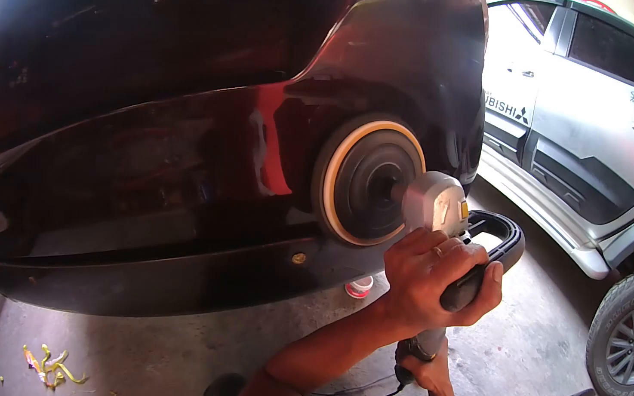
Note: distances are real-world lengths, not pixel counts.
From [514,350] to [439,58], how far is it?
1378mm

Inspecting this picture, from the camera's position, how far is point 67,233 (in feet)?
2.948

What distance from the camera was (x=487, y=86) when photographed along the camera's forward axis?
4.908 ft

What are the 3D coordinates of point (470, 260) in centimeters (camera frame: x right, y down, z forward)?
(11.5, 4.4, 16.8)

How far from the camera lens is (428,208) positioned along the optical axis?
24.3 centimetres

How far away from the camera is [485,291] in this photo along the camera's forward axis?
167mm

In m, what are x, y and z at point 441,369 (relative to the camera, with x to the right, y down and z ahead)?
(0.195, 0.259, 0.309)

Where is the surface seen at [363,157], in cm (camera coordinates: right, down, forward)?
(5.8, -5.0, 32.2)

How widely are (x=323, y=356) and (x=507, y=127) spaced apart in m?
1.767

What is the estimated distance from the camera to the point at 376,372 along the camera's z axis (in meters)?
0.849

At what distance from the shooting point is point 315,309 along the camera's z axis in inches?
42.50

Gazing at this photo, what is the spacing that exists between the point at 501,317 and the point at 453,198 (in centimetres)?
137.0

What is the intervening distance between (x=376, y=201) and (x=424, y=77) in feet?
0.712

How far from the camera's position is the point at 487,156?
1.700 m

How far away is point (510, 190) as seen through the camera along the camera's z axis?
152.6cm

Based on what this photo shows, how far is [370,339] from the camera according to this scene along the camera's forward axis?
24.8 cm
